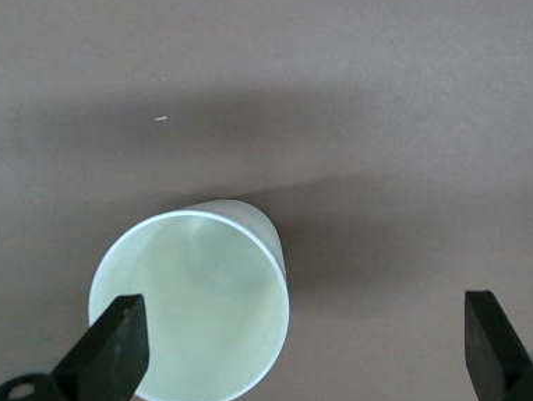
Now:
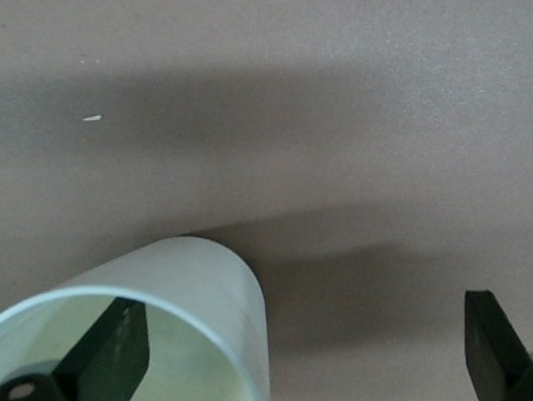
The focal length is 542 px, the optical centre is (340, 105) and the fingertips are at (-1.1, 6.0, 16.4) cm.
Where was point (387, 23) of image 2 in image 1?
[364, 50]
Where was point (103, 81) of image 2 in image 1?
[168, 93]
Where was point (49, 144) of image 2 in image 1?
[130, 136]
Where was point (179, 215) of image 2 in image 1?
[221, 184]
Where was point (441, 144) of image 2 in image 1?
[403, 134]
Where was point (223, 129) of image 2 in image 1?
[251, 125]
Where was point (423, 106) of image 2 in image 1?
[390, 108]
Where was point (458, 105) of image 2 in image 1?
[415, 107]
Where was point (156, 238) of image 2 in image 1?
[207, 199]
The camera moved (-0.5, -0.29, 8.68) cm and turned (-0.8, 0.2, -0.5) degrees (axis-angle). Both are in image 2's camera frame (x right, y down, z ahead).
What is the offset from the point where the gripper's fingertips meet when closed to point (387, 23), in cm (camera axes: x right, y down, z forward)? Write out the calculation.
Match in image 1: (364, 50)
Lens distortion: small
Corrected for the turn = (364, 50) rotated by (0.8, -0.2, 0.5) degrees = (363, 43)
Shift in x = 363 − 387 = -24 px
Pixels from centre = 363 − 340 = 23 px
Depth = (focal length × move right − pixels from centre × move ahead) / shift = (542 × (-0.5) − 23 × 8.68) / (-24) = (-271 − 199.64) / (-24) = -470.64 / (-24) = 19.6 cm
Right of the camera = (x − centre x) × depth / focal length = (387 − 340) × 19.6 / 542 = 1.7 cm
Down from the camera = (y − centre y) × depth / focal length = (23 − 105) × 19.6 / 542 = -3.0 cm
From the fingertips = (right, down, depth) − fingertips = (1.7, -3.0, 19.6) − (-1.1, 6.0, 16.4) = (2.8, -9.0, 3.2) cm
Between the fingers? no
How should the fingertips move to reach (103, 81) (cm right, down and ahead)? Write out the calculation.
Match in image 1: (168, 93)
Lens distortion: small
Corrected for the turn = (168, 93) rotated by (0.8, -0.2, 0.5) degrees = (166, 84)
Shift in x = 166 − 103 = 63 px
Pixels from centre = 166 − 340 = -174 px
Depth = (focal length × move right − pixels from centre × move ahead) / shift = (542 × (-0.5) − (-174) × 8.68) / 63 = (-271 − (-1510.32)) / 63 = 1239.32 / 63 = 19.7 cm
Right of the camera = (x − centre x) × depth / focal length = (103 − 340) × 19.7 / 542 = -8.6 cm
Down from the camera = (y − centre y) × depth / focal length = (81 − 105) × 19.7 / 542 = -0.9 cm
From the fingertips = (right, down, depth) − fingertips = (-8.6, -0.9, 19.7) − (-1.1, 6.0, 16.4) = (-7.5, -6.9, 3.3) cm
Between the fingers? no
